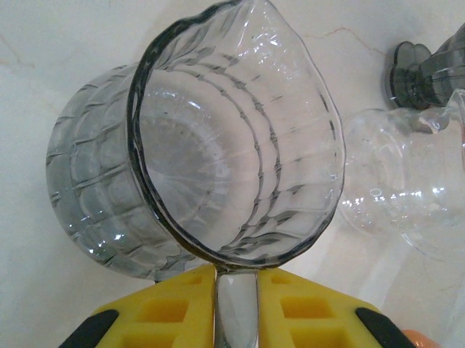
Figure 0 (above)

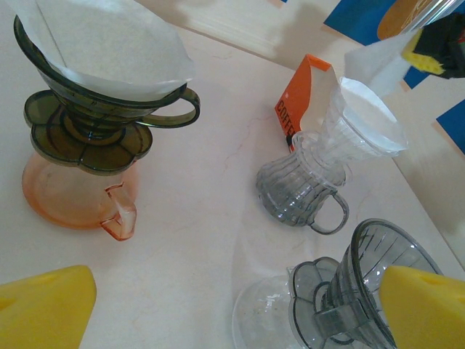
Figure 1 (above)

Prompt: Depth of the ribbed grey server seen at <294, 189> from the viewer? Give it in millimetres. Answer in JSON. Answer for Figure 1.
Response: {"answer_mm": 377}

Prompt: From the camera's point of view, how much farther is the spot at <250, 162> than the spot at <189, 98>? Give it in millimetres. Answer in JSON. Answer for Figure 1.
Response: {"answer_mm": 245}

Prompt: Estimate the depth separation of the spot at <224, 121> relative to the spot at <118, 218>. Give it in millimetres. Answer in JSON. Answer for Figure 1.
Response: {"answer_mm": 242}

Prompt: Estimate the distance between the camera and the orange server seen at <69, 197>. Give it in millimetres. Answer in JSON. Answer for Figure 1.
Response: {"answer_mm": 278}

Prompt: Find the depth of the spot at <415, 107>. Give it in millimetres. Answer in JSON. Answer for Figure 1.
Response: {"answer_mm": 778}

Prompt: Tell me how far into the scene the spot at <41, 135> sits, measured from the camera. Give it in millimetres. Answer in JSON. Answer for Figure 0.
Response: {"answer_mm": 138}

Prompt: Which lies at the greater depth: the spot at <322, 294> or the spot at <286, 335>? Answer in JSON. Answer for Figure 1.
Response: {"answer": "spot at <286, 335>"}

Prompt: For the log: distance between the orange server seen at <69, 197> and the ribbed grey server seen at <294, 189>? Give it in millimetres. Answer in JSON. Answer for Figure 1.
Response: {"answer_mm": 261}

